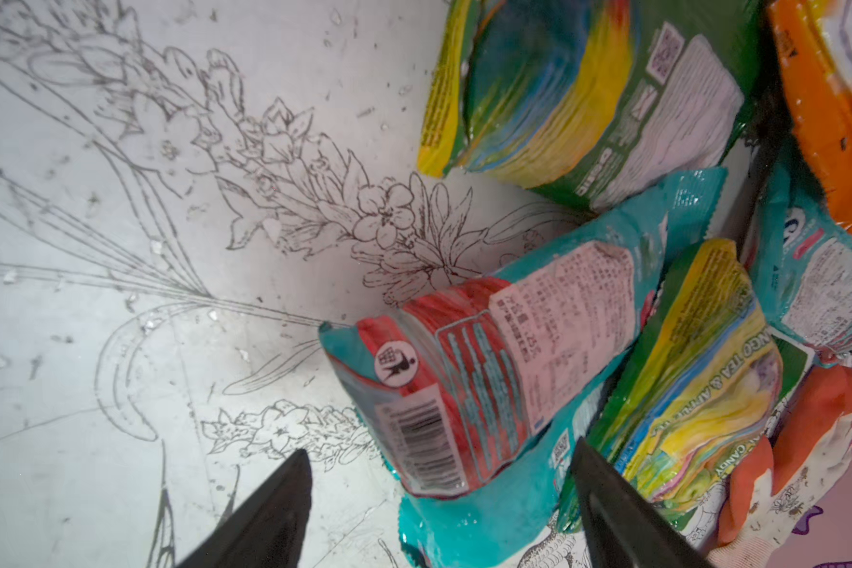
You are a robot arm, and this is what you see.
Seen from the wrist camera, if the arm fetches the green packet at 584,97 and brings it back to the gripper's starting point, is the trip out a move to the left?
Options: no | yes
no
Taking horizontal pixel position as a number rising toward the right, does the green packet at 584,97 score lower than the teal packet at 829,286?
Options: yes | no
yes
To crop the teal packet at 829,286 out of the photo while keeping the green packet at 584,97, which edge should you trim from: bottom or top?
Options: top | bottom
bottom
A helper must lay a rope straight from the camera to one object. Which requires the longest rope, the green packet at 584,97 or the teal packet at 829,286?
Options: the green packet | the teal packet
the teal packet
